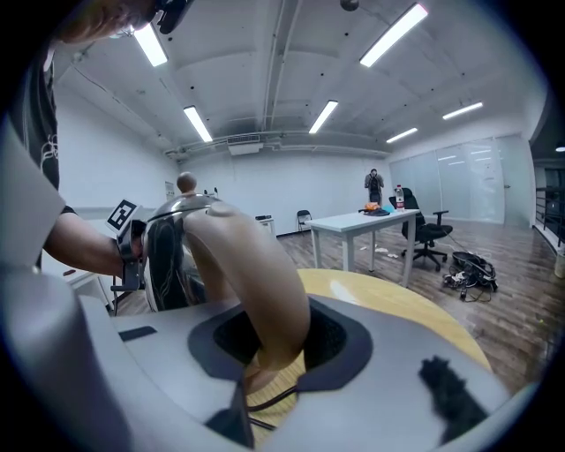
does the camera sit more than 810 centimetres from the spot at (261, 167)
No.
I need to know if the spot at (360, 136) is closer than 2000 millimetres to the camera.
No.
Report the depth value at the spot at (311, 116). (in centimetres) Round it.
335 centimetres.
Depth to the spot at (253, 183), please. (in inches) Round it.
158 inches.
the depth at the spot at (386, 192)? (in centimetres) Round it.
488 centimetres.
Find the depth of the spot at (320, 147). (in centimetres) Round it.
389 centimetres.
